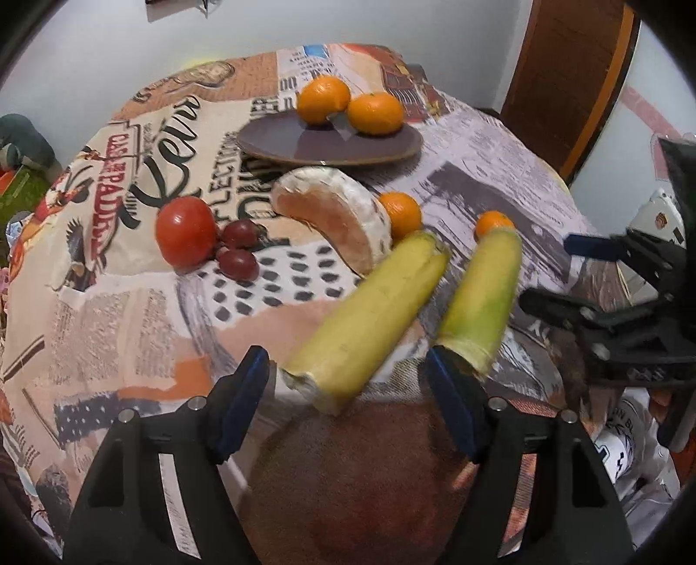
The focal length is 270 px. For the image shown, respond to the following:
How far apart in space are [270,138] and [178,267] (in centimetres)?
17.0

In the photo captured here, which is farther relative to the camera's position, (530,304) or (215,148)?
(215,148)

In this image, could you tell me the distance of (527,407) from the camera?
10.2 cm

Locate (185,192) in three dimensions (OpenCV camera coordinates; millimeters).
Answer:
(-151, -81, 205)

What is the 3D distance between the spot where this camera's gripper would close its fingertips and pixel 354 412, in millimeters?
32

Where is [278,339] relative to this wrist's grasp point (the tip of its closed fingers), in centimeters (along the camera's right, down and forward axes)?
(-3.8, -0.2, 0.9)

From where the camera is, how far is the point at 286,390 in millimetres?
122

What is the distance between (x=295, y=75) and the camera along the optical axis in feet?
1.235

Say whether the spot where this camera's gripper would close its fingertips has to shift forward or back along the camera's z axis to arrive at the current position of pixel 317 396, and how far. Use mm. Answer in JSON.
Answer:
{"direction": "back", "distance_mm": 29}

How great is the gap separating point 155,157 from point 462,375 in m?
0.336

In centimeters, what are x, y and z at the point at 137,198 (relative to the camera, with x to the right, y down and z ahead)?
(-20.5, -7.9, 19.0)

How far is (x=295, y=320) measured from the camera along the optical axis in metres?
0.148

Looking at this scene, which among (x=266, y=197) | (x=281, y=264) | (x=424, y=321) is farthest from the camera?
(x=266, y=197)

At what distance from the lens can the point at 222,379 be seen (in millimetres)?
84

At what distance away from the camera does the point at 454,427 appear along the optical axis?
7.5 cm

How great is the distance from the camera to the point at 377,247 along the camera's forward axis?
14.9 cm

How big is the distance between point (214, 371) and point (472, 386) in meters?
0.124

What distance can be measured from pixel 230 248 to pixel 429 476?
183 mm

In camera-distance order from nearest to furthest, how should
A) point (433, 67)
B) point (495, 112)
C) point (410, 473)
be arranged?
point (410, 473) → point (433, 67) → point (495, 112)

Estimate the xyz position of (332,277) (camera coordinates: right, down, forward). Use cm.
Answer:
(-1.0, -0.2, 16.7)

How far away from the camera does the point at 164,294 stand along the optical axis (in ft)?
0.504

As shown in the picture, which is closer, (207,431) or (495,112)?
(207,431)

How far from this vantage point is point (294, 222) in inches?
7.55

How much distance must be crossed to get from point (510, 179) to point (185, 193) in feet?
1.119

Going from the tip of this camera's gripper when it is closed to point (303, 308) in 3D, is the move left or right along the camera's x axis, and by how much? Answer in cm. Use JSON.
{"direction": "left", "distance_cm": 2.6}

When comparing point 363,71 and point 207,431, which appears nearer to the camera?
point 207,431

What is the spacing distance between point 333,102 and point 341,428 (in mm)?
301
